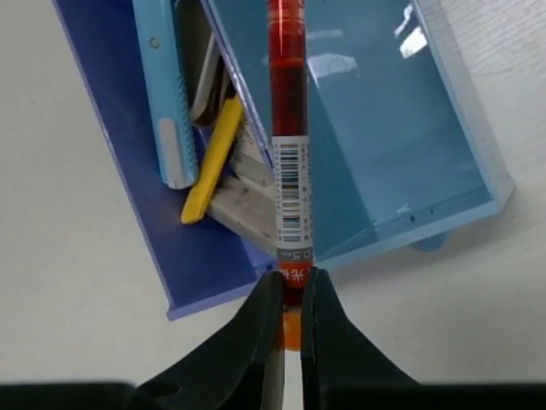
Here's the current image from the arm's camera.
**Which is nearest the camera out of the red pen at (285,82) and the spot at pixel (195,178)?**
The red pen at (285,82) is closer to the camera.

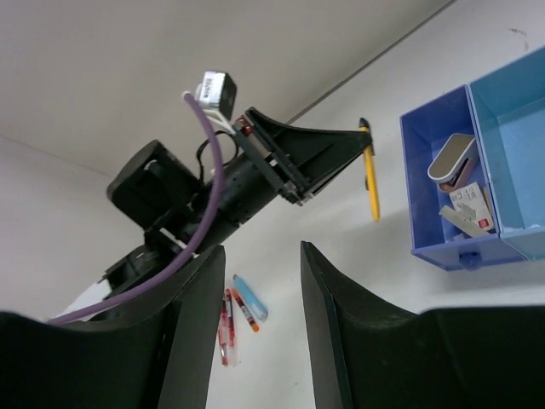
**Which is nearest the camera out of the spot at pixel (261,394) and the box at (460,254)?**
The box at (460,254) is closer to the camera.

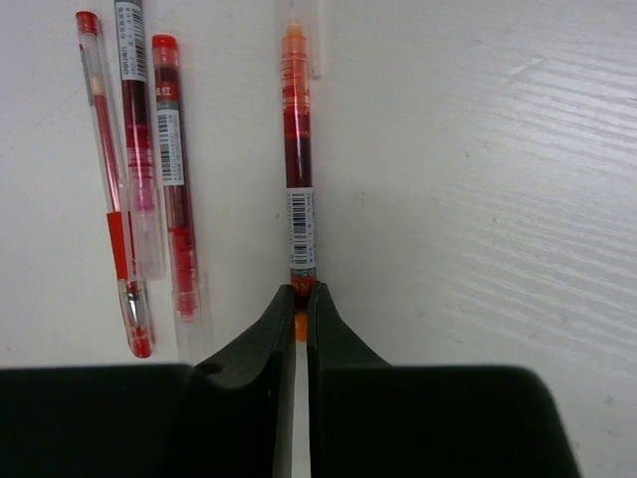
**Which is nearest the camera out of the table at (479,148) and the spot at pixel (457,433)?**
The spot at pixel (457,433) is closer to the camera.

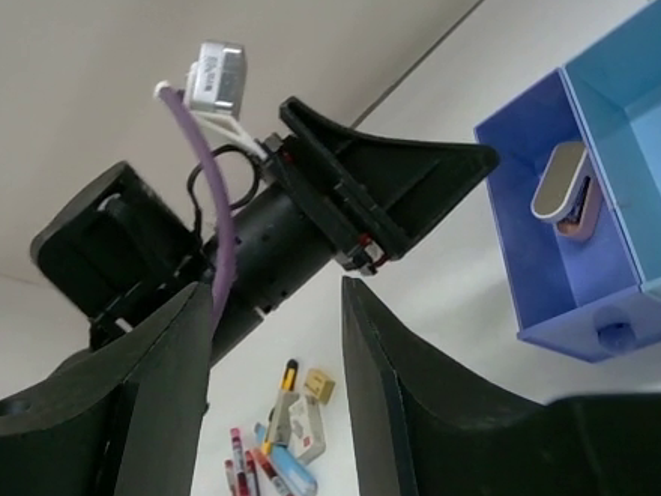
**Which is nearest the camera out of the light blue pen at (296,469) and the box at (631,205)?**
The box is closer to the camera.

